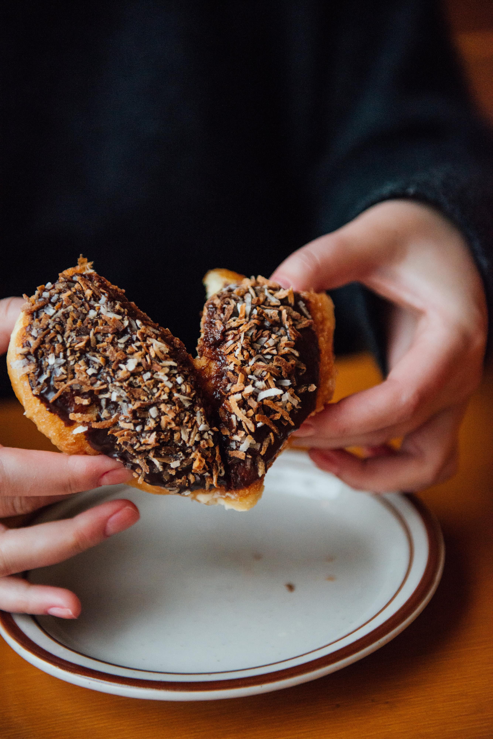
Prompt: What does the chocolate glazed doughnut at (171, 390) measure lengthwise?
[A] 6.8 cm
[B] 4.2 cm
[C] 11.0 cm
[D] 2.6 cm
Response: C

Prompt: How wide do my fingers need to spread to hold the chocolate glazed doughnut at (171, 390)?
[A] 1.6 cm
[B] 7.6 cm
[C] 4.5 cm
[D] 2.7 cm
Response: B

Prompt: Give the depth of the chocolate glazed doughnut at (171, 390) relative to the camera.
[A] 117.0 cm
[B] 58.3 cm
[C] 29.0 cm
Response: C

